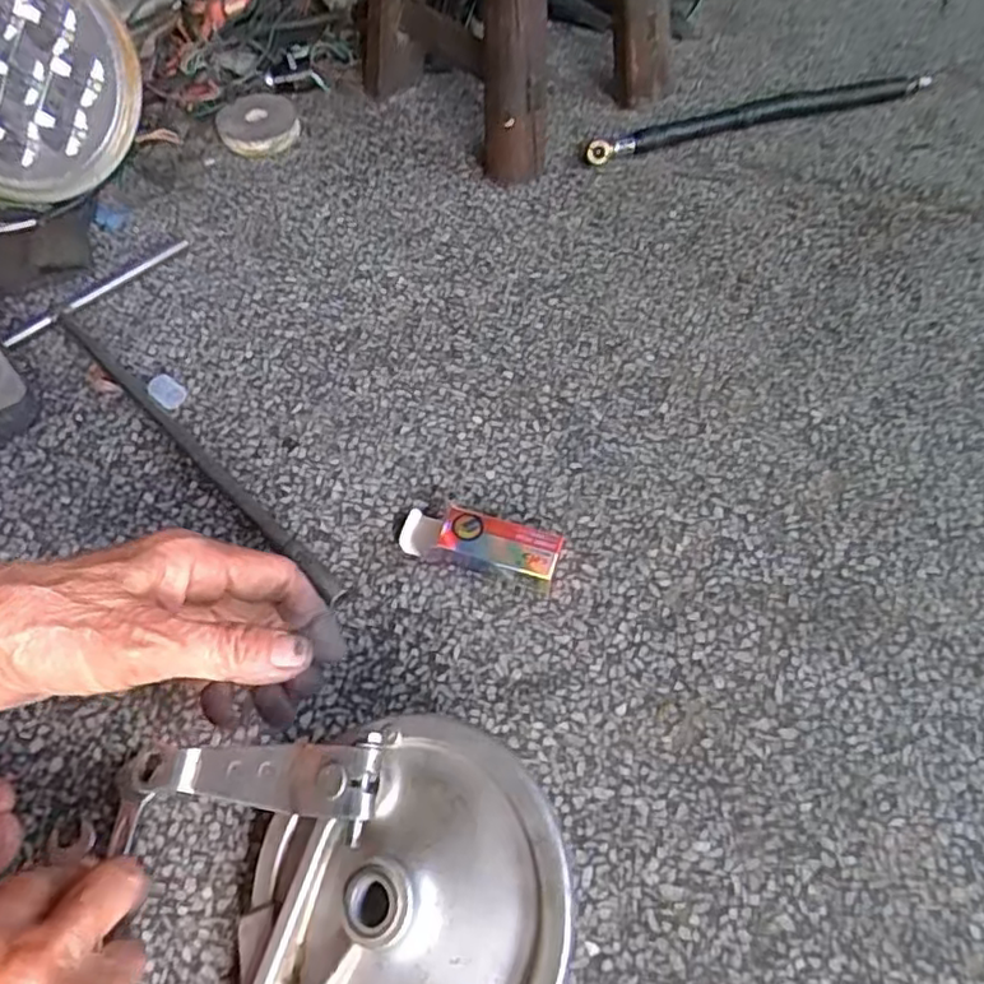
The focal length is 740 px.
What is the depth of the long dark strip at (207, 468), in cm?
43.6
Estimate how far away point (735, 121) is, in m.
0.61
